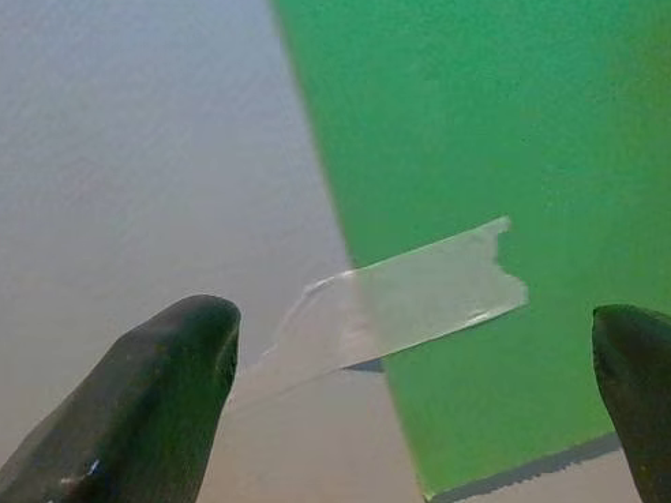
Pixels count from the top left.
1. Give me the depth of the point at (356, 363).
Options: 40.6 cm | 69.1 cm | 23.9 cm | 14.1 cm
23.9 cm
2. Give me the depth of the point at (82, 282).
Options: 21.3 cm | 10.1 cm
21.3 cm
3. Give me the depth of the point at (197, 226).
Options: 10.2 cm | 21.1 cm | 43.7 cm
21.1 cm
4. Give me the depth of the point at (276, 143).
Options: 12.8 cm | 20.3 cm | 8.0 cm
20.3 cm
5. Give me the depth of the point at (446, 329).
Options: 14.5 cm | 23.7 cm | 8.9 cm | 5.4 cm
23.7 cm
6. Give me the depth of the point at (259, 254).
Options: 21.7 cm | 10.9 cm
21.7 cm
